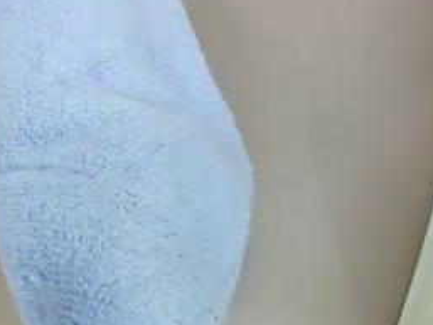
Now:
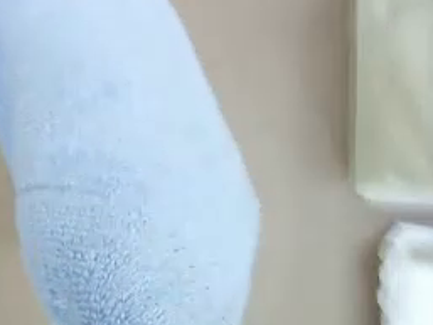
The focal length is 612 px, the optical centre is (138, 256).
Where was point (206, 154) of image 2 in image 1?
moved
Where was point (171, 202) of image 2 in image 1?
moved
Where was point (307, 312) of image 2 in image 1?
out of view
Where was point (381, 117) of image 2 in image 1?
out of view
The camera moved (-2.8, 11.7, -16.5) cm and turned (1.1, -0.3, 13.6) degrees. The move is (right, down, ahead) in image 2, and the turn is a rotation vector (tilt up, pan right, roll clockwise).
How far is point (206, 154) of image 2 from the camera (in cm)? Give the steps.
Same point in image 1: it moved, so can't triangulate
Depth by eye ≈ 15.0 cm
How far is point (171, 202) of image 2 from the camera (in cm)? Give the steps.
Same point in image 1: it moved, so can't triangulate
Depth by eye ≈ 13.9 cm
